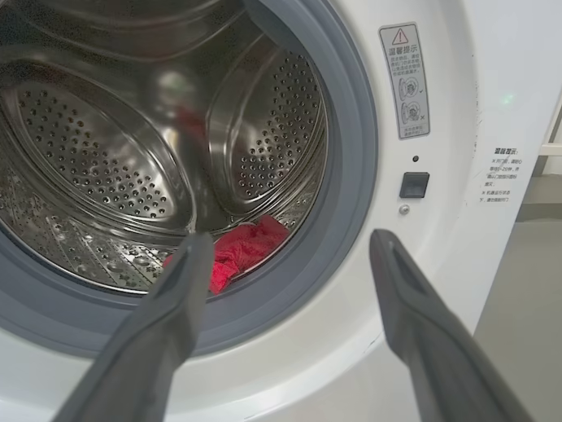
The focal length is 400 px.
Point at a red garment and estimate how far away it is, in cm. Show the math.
Pixel: (251, 241)
Endpoints: (228, 232), (253, 265)
Size in the image = √((253 − 228)² + (265 − 232)²) = 41 px
Real size ≈ 4.4 cm
Distance = focal length × real size ÷ size in the image = 400 × 4.4 ÷ 41 = 42.9 cm
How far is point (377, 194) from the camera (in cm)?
32.7
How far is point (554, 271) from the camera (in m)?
1.139
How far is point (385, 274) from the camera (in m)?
0.088
